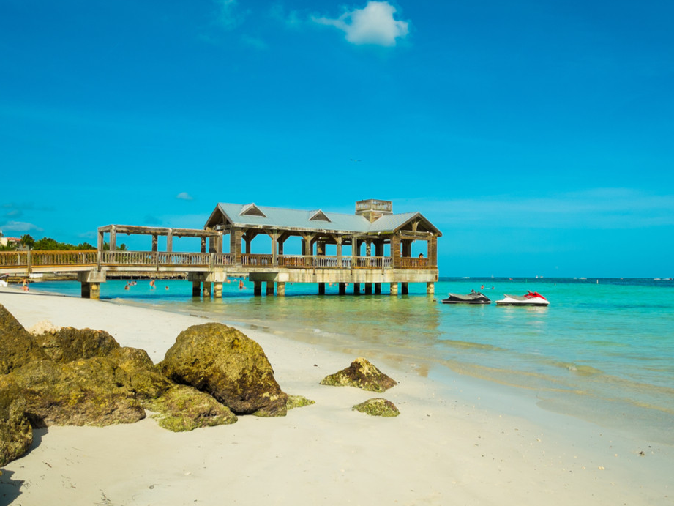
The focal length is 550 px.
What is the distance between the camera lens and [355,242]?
41837 mm

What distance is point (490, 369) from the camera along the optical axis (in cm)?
1189

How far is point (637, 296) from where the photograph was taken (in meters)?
57.5

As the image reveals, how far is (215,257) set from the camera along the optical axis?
35.5 m

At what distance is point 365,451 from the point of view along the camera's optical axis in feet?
18.8

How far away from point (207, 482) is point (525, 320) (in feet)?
78.1

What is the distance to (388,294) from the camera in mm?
51262

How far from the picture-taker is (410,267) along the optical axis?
143 feet

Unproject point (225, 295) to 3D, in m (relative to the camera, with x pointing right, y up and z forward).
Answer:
(-9.25, -3.51, 45.24)

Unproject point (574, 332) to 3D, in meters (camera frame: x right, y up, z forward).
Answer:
(9.16, -3.05, 21.11)

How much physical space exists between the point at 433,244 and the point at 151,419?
3904cm

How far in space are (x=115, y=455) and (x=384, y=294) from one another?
43786 mm

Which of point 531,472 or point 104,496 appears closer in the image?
point 104,496

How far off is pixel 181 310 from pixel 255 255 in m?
12.0

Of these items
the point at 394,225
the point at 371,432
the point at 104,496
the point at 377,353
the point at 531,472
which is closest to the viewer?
the point at 104,496

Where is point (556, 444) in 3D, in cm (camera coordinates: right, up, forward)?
(256, -224, 640)

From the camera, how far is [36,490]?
4.28 meters

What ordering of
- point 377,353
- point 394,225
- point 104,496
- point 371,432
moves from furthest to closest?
1. point 394,225
2. point 377,353
3. point 371,432
4. point 104,496

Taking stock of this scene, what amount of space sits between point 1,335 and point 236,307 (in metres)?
23.5

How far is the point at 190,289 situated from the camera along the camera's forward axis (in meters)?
65.1

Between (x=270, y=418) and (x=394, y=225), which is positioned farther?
(x=394, y=225)

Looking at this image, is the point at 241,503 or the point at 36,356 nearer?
the point at 241,503

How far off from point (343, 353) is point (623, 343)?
988 cm
